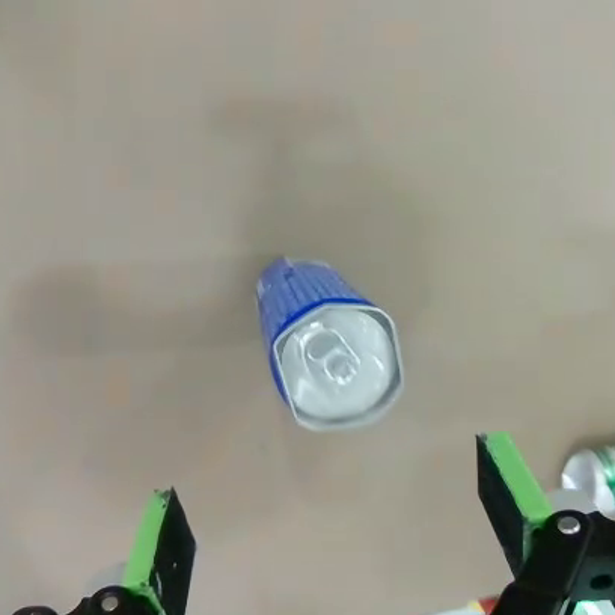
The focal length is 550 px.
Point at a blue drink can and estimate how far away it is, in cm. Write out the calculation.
Position in the image: (330, 339)
Opposite edges: (268, 351), (396, 329)
Span in pixels = sqrt((396 - 268)**2 + (351 - 329)**2) = 130 px
Actual span ~ 5.0 cm
Distance from the camera = focal length * actual span / span in pixels = 550 * 5.0 / 130 = 21.2 cm
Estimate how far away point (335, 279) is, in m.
0.26
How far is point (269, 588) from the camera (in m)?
0.38
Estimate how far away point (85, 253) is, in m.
0.31
